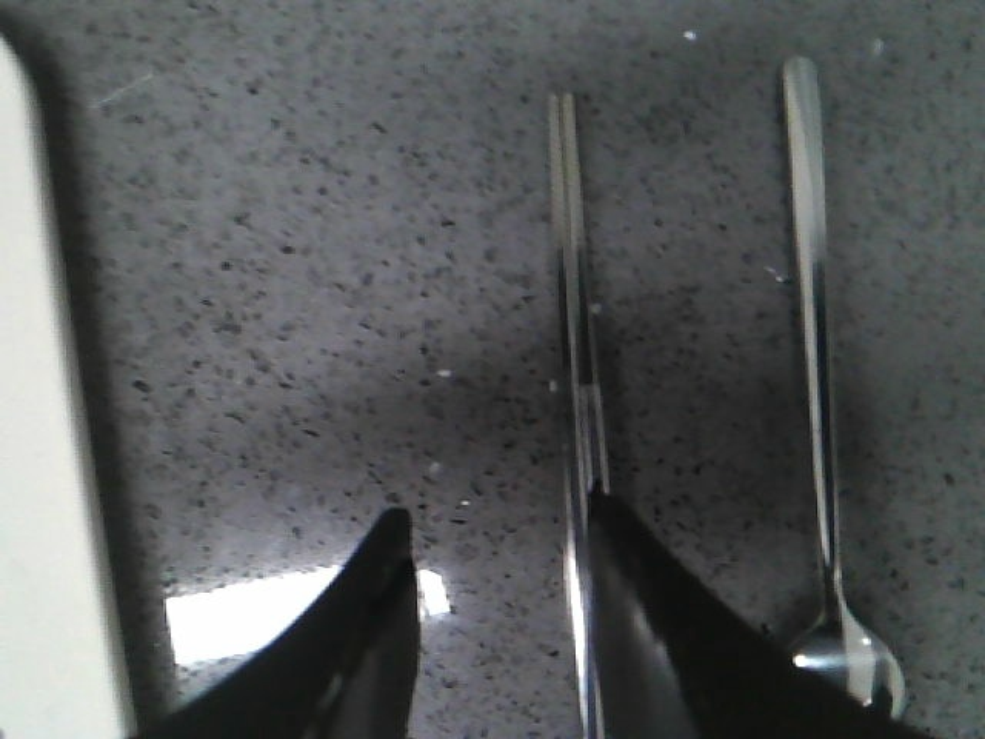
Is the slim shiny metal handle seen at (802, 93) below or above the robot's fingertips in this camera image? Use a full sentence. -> The slim shiny metal handle seen at (802, 93) appears above the robot's fingertips in the camera image.
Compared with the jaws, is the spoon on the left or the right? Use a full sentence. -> The side of the gripper that the spoon is on is the right.
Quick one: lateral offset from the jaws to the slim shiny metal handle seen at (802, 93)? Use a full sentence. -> The left-right offset of the slim shiny metal handle seen at (802, 93) with respect to the end effector is 3.0 inches right.
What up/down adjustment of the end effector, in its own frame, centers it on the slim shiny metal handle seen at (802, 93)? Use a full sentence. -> Looking through the wrist camera, the vertical separation between the gripper's forward line and the slim shiny metal handle seen at (802, 93) is 2.5 inches up.
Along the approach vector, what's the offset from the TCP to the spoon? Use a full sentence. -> Looking down the gripper's axis, the fingertips are behind the spoon by 2.1 inches.
